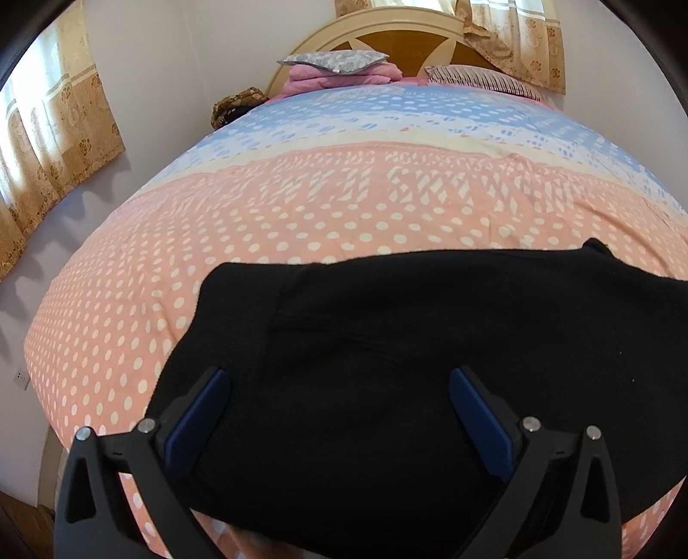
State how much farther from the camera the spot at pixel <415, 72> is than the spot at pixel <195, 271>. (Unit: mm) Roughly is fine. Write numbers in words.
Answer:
nine hundred forty-eight millimetres
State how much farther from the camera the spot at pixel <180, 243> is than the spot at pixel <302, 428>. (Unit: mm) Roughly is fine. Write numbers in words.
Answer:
one hundred twenty-four millimetres
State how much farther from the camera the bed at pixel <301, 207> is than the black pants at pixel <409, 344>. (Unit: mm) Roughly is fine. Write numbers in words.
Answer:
one hundred twelve millimetres
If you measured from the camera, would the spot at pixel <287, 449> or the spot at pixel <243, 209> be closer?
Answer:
the spot at pixel <287, 449>
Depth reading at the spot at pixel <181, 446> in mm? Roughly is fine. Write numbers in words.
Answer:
sixty-one millimetres
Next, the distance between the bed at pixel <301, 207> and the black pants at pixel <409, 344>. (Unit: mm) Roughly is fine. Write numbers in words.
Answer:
one hundred sixty-one millimetres
